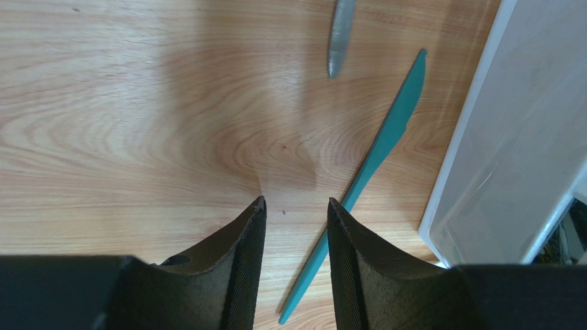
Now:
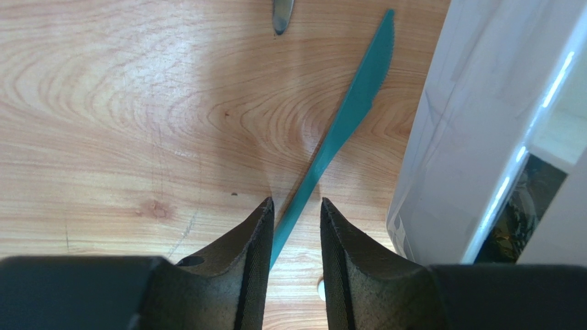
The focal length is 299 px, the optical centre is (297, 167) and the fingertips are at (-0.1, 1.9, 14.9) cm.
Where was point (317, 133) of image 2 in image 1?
[358, 155]
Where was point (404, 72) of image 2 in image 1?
[432, 98]
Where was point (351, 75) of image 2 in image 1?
[389, 105]
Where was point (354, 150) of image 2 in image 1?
[388, 166]
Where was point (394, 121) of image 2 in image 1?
[421, 139]
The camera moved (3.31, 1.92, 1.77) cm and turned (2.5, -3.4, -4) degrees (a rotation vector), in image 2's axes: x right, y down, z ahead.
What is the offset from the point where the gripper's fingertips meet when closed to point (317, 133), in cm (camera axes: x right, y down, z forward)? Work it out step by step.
In image 1: (358, 155)
Lens distortion: small
Without the rotation = (358, 155) rotated by (-2.5, 3.4, 4) degrees = (377, 173)
Parallax in x = 377 - 317 = 60 px
Pixels from centre = 377 - 297 = 80 px
Depth = (focal length * move right - pixels from centre * move ahead) / parallax = (299 * 3.31 - 80 * 1.77) / 60 = (989.69 - 141.6) / 60 = 848.09 / 60 = 14.1 cm
Right of the camera = (x - centre x) * depth / focal length = (317 - 297) * 14.1 / 299 = 0.9 cm
Down from the camera = (y - centre y) * depth / focal length = (133 - 167) * 14.1 / 299 = -1.6 cm
From the fingertips = (right, down, depth) - fingertips = (0.9, -1.6, 14.1) - (-0.1, 1.9, 14.9) = (1.0, -3.5, -0.8) cm
Would the fingertips close on that exact spot? no
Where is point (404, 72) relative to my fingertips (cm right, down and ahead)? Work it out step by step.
In image 1: (432, 98)
Lens distortion: small
Without the rotation = (432, 98) rotated by (-2.5, 3.4, 4) degrees = (457, 120)
Parallax in x = 457 - 404 = 53 px
Pixels from centre = 457 - 297 = 160 px
Depth = (focal length * move right - pixels from centre * move ahead) / parallax = (299 * 3.31 - 160 * 1.77) / 53 = (989.69 - 283.2) / 53 = 706.49 / 53 = 13.3 cm
Right of the camera = (x - centre x) * depth / focal length = (404 - 297) * 13.3 / 299 = 4.8 cm
Down from the camera = (y - centre y) * depth / focal length = (72 - 167) * 13.3 / 299 = -4.2 cm
From the fingertips = (right, down, depth) - fingertips = (4.8, -4.2, 13.3) - (-0.1, 1.9, 14.9) = (4.9, -6.1, -1.6) cm
Would the fingertips close on that exact spot? no
